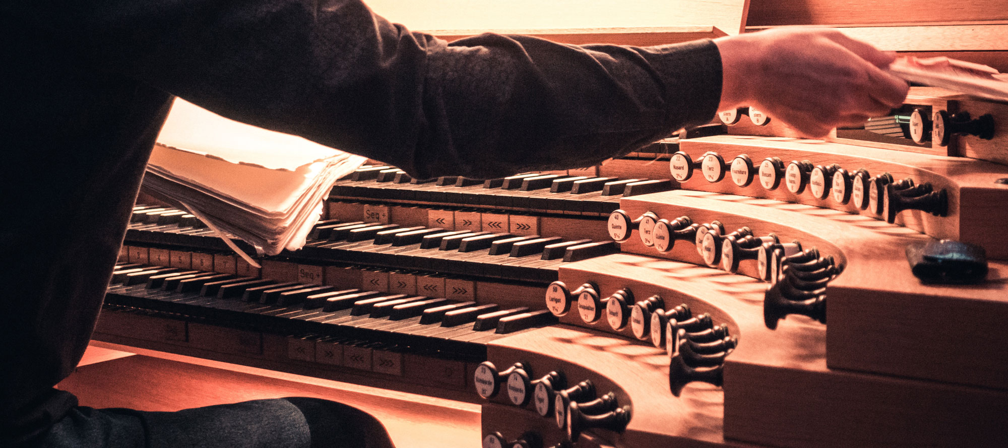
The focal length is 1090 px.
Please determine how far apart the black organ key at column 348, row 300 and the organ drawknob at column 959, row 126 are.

72.8 cm

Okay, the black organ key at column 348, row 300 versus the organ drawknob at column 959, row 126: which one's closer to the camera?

the organ drawknob

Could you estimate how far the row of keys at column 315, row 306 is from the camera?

136.2 cm

